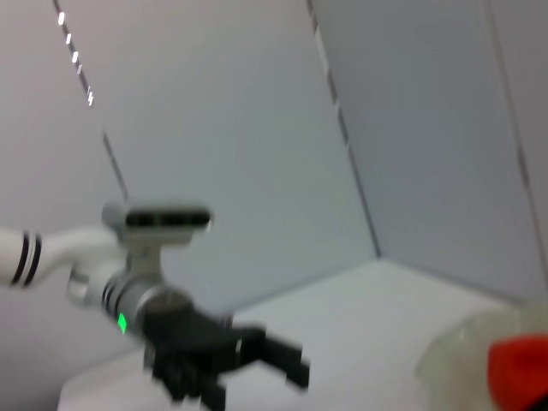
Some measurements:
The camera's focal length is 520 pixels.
Q: Find the distance between pixel [177, 257] and the camera.
A: 889 millimetres.
Q: how far away is pixel [62, 357] from the camera in this shot
A: 845 millimetres.
Q: Please tell me the depth of pixel [446, 295] as seen from the camera.
A: 748 millimetres.
Q: Estimate depth: pixel [31, 47].
A: 786 millimetres.
